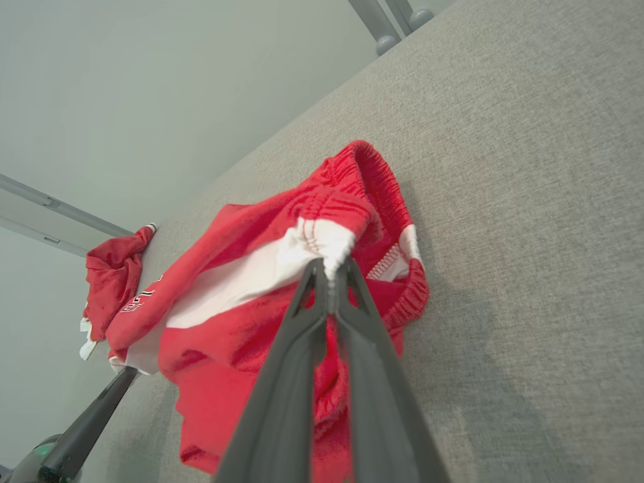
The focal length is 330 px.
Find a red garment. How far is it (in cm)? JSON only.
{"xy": [113, 263], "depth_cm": 48.2}
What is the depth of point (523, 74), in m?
0.19
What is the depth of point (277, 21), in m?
0.57
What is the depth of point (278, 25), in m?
0.58
